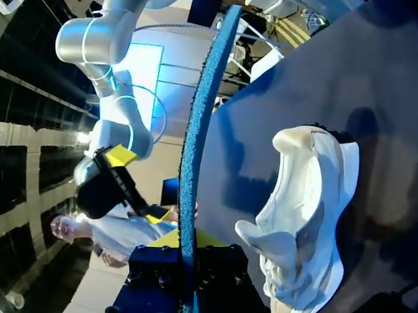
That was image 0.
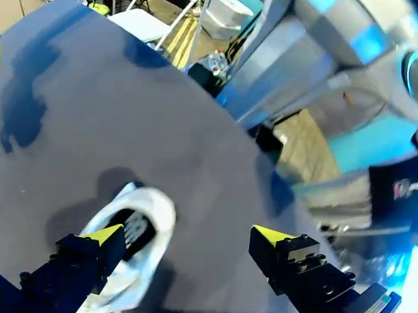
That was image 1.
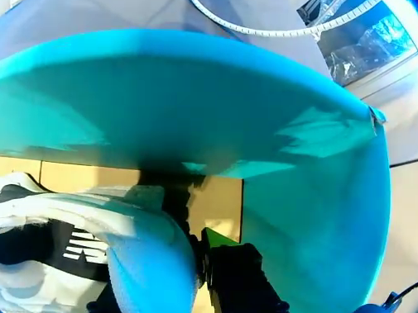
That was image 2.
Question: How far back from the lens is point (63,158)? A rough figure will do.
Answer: 0.1 m

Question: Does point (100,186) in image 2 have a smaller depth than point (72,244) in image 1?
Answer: no

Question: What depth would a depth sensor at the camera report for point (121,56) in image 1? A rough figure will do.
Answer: 0.3 m

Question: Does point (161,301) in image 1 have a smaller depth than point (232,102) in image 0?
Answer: yes

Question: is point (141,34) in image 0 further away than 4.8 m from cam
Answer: no

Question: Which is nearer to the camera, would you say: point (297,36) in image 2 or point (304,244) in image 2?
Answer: point (304,244) in image 2

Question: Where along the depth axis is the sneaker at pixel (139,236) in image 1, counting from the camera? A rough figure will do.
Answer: 0.2 m

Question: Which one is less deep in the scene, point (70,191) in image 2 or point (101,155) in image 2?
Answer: point (101,155) in image 2

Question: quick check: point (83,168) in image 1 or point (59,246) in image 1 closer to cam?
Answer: point (59,246) in image 1

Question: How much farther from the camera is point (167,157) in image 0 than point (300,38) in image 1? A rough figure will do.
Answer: 1.9 m

